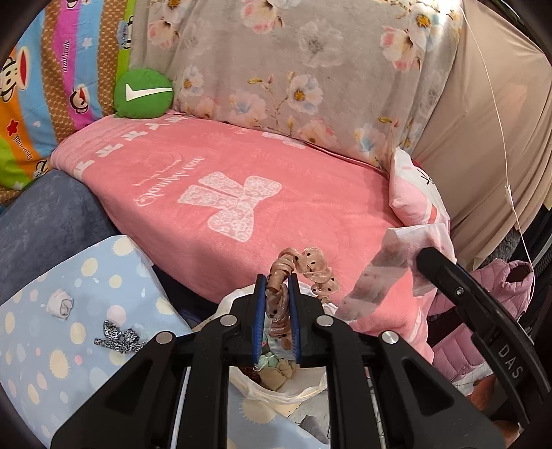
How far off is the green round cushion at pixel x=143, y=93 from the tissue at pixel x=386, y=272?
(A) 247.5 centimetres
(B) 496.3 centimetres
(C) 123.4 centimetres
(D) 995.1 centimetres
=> (C) 123.4 centimetres
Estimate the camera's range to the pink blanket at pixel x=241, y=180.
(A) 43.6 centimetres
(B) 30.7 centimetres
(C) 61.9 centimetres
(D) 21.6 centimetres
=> (C) 61.9 centimetres
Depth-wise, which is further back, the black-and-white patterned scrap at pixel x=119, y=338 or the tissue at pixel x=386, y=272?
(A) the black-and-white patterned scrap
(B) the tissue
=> (A) the black-and-white patterned scrap
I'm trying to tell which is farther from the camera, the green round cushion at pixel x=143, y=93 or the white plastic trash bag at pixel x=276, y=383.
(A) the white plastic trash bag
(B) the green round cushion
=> (B) the green round cushion
